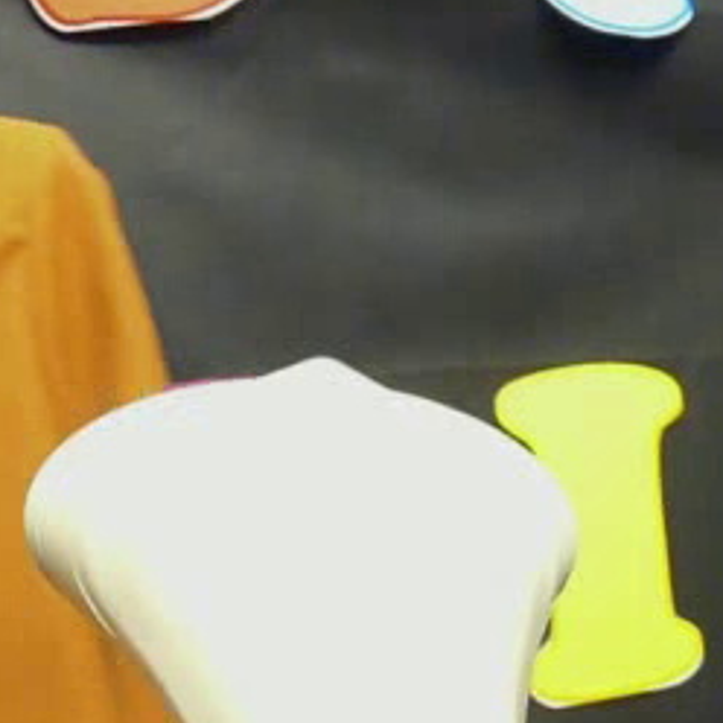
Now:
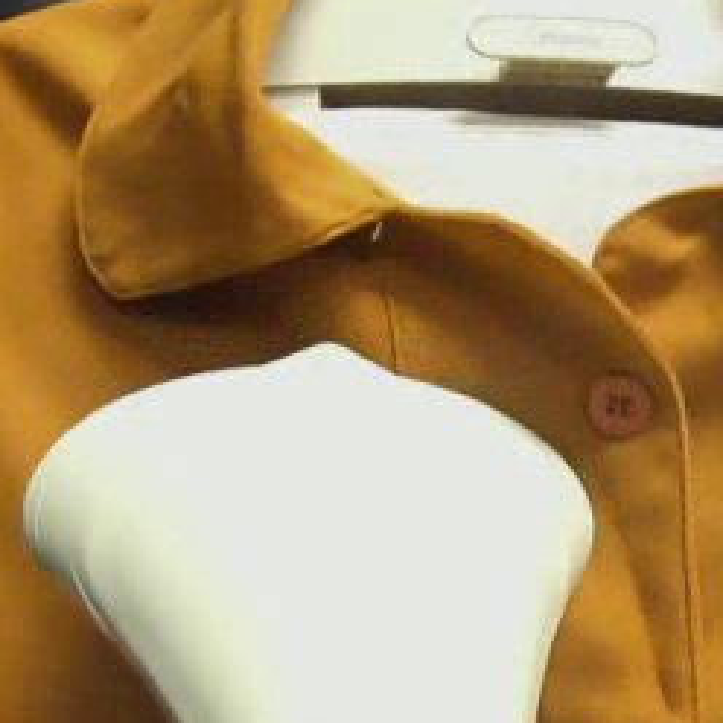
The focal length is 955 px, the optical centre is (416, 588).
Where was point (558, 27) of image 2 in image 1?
out of view
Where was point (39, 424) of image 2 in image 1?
out of view
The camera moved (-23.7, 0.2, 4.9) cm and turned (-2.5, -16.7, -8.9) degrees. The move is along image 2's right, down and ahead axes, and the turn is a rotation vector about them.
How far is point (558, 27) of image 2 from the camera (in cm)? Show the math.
In image 1: out of view, so can't triangulate
Estimated depth: about 20.0 cm
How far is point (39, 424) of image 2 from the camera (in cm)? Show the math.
In image 1: out of view, so can't triangulate
Estimated depth: about 19.8 cm
